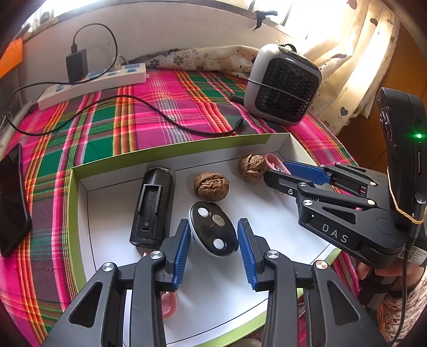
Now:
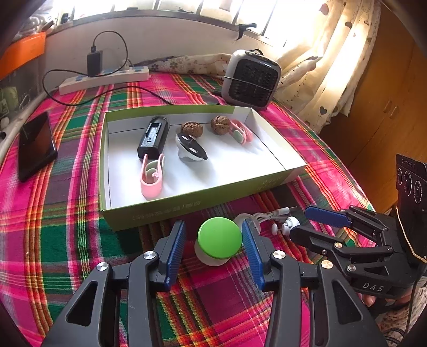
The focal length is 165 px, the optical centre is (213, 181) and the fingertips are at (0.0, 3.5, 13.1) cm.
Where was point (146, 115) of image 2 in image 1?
[138, 163]
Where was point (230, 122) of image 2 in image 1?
[266, 162]
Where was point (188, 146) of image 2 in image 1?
[210, 238]
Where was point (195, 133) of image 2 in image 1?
[218, 196]
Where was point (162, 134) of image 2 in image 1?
[166, 206]
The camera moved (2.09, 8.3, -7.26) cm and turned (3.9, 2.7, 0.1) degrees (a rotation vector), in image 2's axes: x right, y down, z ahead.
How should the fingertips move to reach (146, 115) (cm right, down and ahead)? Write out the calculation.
Match in image 1: (138, 163)
Lens distortion: too large to triangulate
Depth: about 19.7 cm
Right of the camera: about -9.0 cm
Down from the camera: about -8.9 cm
Offset = (right, down, depth) - fingertips = (-9.0, -8.9, 19.7) - (0.0, 3.5, 13.1) = (-9.0, -12.4, 6.6) cm
Between the fingers? no
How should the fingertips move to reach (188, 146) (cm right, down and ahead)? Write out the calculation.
Match in image 1: (210, 238)
Lens distortion: small
With the camera's turn undone = (210, 238) rotated by (-3.9, -2.7, -0.1) degrees = (202, 251)
Disparity in y = 251 - 146 = 105 px
Pixels from centre = 251 - 181 = 70 px
Depth = (focal length * move down - pixels from centre * move ahead) / disparity = (165 * 8.3 - 70 * (-7.26)) / 105 = (1369.5 - (-508.2)) / 105 = 1877.7 / 105 = 17.9 cm
Right of the camera = (x - centre x) * depth / focal length = (188 - 213) * 17.9 / 165 = -2.7 cm
Down from the camera = (y - centre y) * depth / focal length = (146 - 181) * 17.9 / 165 = -3.8 cm
Offset = (right, down, depth) - fingertips = (-2.7, -3.8, 17.9) - (0.0, 3.5, 13.1) = (-2.7, -7.3, 4.8) cm
Between the fingers? no
